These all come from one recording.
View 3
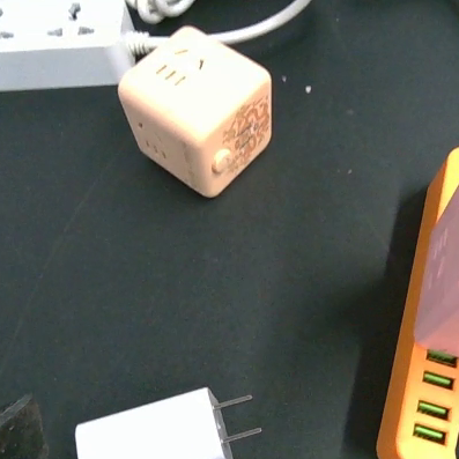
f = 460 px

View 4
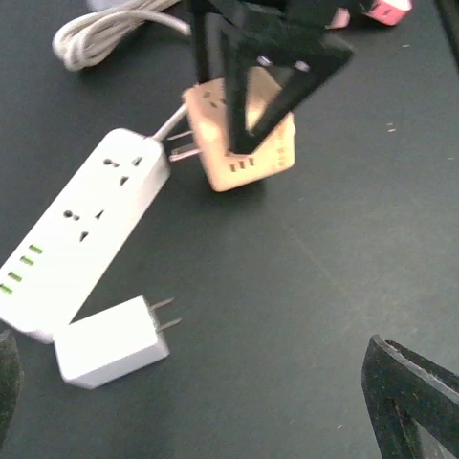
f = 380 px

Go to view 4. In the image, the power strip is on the left.
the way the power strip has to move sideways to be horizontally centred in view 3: left.
